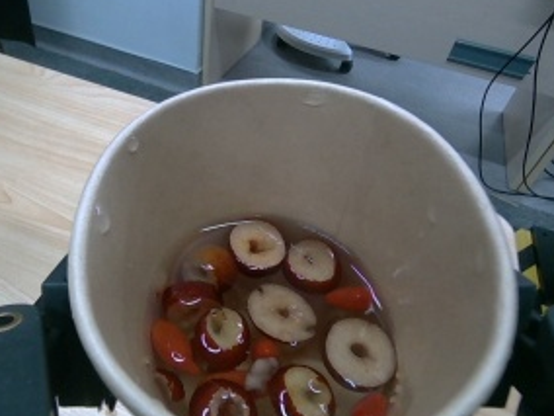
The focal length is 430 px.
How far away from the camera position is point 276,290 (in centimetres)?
11.1

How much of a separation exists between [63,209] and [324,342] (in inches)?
10.92

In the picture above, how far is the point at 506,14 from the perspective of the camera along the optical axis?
3.803ft

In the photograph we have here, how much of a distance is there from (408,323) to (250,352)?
0.04 metres

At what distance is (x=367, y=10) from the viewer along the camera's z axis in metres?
1.26

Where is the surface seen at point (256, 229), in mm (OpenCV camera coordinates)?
(-6, 6, 128)

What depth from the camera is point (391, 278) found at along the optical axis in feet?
0.36

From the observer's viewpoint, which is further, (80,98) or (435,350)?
(80,98)

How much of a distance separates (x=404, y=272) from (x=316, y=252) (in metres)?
0.03

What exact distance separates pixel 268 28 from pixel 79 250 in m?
2.12

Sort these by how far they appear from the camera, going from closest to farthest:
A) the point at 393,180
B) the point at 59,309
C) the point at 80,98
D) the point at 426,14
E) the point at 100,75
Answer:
the point at 59,309, the point at 393,180, the point at 80,98, the point at 426,14, the point at 100,75

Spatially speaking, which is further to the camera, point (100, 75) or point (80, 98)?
point (100, 75)

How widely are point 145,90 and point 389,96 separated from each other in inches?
38.03

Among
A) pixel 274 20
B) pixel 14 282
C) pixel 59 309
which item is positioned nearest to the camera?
pixel 59 309

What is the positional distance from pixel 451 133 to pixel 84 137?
59.38 inches

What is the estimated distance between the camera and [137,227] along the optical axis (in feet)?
0.30

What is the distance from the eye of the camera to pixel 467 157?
60.38 inches

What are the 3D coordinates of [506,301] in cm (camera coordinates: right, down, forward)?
(3.6, 1.5, 7.2)

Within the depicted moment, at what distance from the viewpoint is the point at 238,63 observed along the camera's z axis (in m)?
1.78

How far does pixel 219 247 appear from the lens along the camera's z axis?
122 mm

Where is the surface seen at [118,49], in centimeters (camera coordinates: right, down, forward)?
(-61.7, -61.4, 158.6)

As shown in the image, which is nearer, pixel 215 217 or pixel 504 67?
pixel 215 217

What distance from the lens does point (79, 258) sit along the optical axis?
67 mm
